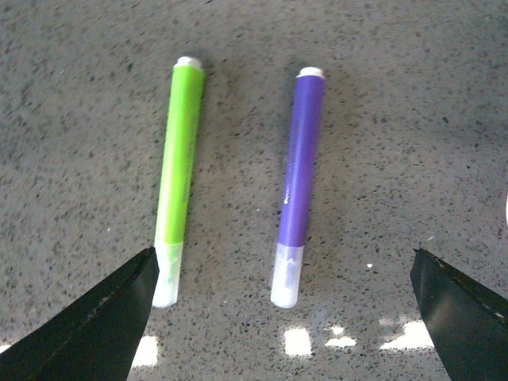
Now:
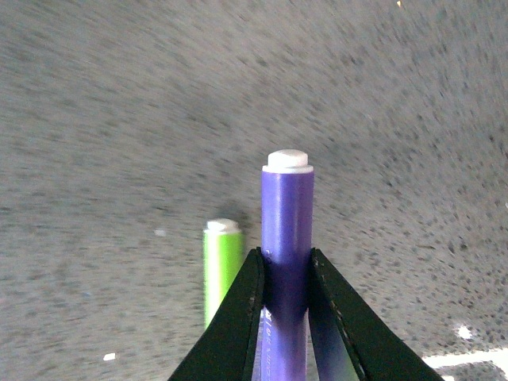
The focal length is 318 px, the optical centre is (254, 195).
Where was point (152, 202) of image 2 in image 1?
[123, 38]
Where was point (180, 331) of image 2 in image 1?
[138, 161]
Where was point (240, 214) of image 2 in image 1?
[206, 63]
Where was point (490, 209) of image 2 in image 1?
[409, 88]
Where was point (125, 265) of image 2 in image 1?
[91, 95]
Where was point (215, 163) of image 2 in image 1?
[187, 11]
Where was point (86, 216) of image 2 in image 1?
[56, 43]
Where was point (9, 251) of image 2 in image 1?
out of view
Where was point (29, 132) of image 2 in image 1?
out of view
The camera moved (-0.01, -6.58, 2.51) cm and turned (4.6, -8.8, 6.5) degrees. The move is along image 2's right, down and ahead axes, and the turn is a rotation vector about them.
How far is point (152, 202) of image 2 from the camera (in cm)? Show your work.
Match in image 1: (123, 38)
Lens distortion: small
With the camera's turn undone = (123, 38) rotated by (-4.6, 8.8, -6.5) degrees = (166, 87)
Disparity in y = 87 - 202 = -115 px
Pixels from centre = 87 - 195 = -108 px
Depth = (focal length * move down - pixels from centre * move ahead) / disparity = (318 * (-6.58) - (-108) * 2.51) / (-115) = (-2092.44 - (-271.08)) / (-115) = -1821.36 / (-115) = 15.8 cm
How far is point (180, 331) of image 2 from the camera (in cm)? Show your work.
Match in image 1: (138, 161)
Lens distortion: small
With the camera's turn undone = (138, 161) rotated by (-4.6, 8.8, -6.5) degrees = (190, 198)
Disparity in y = 198 - 331 = -133 px
Pixels from centre = 198 - 195 = 3 px
Depth = (focal length * move down - pixels from centre * move ahead) / disparity = (318 * (-6.58) - 3 * 2.51) / (-133) = (-2092.44 - 7.53) / (-133) = -2099.97 / (-133) = 15.8 cm
